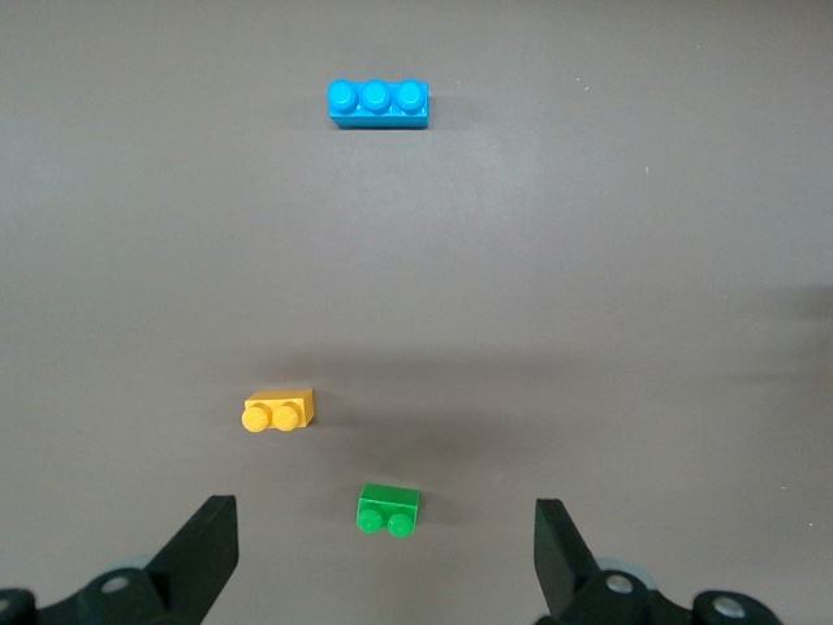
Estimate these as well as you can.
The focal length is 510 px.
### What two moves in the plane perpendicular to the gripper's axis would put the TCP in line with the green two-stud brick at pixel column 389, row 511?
left by 0.9 in / down by 6.7 in

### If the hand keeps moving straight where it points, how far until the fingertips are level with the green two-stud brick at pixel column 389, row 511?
13.7 in

